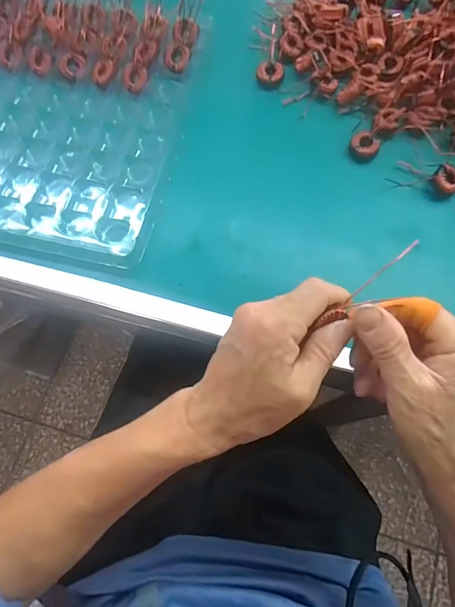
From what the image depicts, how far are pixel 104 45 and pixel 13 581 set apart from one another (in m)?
0.468

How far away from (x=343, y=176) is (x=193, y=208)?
14.7 cm

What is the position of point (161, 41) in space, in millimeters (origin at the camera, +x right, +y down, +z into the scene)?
(-68, -267, 411)

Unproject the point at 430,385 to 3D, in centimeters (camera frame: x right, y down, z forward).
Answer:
(11.6, 4.7, 23.0)

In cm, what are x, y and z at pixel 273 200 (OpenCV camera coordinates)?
(4.2, -9.5, 37.3)

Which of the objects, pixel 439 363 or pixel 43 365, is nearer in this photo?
pixel 439 363

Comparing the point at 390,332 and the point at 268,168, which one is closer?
the point at 390,332

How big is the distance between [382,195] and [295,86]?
0.146 meters

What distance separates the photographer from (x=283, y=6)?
16.87 inches

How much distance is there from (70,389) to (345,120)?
0.907 metres

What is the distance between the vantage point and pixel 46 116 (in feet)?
1.303

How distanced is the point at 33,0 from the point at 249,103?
0.252m

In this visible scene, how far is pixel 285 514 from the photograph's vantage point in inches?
14.74

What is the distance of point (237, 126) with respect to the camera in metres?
0.394

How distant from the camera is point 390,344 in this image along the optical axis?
0.781 feet

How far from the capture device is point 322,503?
1.241ft

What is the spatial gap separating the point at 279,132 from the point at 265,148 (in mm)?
24

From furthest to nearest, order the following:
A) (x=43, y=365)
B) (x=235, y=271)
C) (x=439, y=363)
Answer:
(x=43, y=365) > (x=235, y=271) > (x=439, y=363)

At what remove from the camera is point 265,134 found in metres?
0.393

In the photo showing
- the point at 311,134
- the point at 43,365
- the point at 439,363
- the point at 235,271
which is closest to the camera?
the point at 439,363

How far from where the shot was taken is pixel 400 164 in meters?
0.378

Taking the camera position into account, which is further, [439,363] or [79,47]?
[79,47]

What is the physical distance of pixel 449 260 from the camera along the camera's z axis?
0.348 metres
